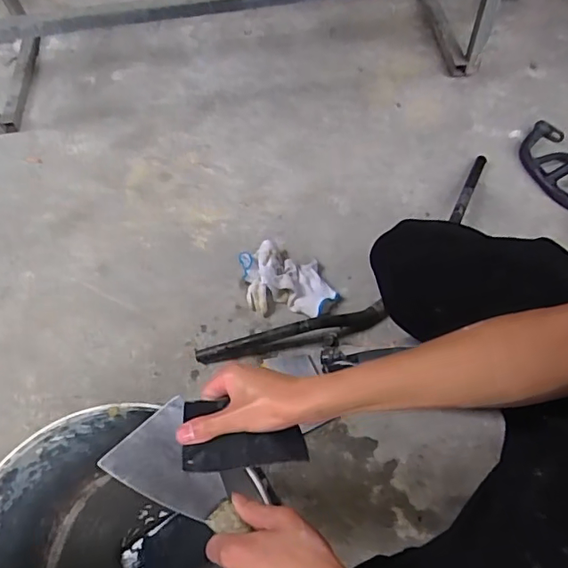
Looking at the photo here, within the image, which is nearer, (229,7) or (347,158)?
(229,7)

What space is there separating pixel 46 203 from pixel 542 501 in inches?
40.78

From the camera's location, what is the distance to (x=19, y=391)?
0.879 metres

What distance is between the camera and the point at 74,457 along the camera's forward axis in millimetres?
559

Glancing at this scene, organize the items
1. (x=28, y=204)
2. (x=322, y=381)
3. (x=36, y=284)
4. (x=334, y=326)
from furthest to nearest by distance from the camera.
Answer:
(x=28, y=204)
(x=36, y=284)
(x=334, y=326)
(x=322, y=381)

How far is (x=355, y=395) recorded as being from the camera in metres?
0.455

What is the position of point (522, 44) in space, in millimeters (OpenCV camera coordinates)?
(589, -593, 1255)

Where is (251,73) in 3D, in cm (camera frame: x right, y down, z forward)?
(-7.9, -51.4, 124.0)

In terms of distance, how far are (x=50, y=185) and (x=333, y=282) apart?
2.146 ft

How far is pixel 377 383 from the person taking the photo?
1.489ft

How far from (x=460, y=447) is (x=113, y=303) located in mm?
657

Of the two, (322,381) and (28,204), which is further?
(28,204)

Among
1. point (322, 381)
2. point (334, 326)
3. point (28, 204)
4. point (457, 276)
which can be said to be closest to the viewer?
point (322, 381)

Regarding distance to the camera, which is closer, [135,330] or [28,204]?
[135,330]

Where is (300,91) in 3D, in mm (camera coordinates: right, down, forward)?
(38, -449, 1184)

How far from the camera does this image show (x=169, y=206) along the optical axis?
1.048m

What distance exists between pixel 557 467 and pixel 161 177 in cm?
89.8

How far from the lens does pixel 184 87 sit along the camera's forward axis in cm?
120.7

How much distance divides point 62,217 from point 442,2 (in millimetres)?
1041

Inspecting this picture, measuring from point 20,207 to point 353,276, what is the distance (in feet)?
2.346

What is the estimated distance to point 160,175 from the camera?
108.8 centimetres

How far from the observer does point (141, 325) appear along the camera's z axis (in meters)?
0.928

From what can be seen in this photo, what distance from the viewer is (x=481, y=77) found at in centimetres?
118.1
